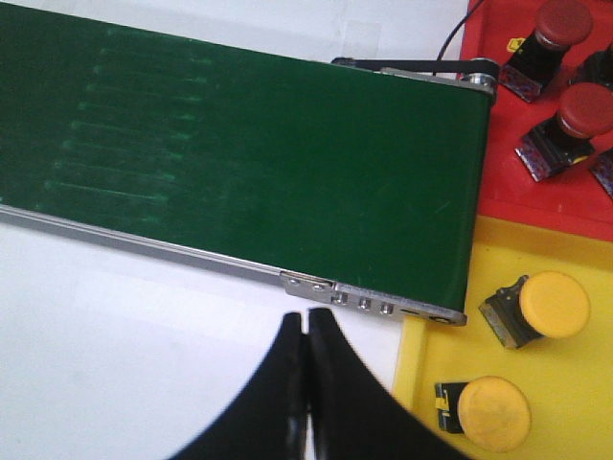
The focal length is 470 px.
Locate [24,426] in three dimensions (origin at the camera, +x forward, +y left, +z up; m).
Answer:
(0.331, 0.194, -0.145)

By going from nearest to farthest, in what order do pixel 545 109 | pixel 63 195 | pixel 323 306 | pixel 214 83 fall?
1. pixel 63 195
2. pixel 214 83
3. pixel 323 306
4. pixel 545 109

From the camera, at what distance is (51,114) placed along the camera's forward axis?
0.33 m

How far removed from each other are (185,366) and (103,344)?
0.206 ft

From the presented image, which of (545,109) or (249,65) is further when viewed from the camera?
(545,109)

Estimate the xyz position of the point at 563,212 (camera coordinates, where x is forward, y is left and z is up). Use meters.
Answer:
(0.361, -0.197, 0.005)

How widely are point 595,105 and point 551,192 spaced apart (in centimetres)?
8.2

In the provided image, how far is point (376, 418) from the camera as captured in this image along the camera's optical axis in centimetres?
7.0

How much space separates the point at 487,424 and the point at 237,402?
0.726 ft

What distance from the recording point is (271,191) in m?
0.30

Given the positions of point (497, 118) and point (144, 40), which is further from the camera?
point (497, 118)

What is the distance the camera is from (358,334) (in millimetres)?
343

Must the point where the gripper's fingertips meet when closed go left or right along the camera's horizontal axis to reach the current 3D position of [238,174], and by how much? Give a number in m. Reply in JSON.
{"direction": "left", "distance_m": 0.045}

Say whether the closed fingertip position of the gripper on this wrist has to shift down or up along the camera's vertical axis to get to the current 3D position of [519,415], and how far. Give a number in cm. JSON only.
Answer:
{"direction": "down", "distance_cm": 7.2}

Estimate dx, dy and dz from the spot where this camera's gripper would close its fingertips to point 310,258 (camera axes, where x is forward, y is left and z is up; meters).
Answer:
(0.172, -0.002, 0.008)

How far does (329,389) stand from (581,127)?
0.29 metres

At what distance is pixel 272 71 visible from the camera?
330 millimetres

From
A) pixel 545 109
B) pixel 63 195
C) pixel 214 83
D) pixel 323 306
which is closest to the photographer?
pixel 63 195

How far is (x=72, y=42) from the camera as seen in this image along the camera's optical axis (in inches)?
13.52

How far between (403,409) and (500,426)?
214mm

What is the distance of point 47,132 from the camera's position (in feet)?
1.05

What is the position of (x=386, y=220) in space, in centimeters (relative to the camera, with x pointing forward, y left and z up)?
(29.4, -5.2, -0.1)

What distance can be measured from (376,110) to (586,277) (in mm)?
197

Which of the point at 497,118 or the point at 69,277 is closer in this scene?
the point at 69,277

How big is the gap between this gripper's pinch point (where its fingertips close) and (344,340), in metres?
0.02

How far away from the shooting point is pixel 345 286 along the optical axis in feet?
0.93

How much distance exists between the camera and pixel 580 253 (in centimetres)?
34.0
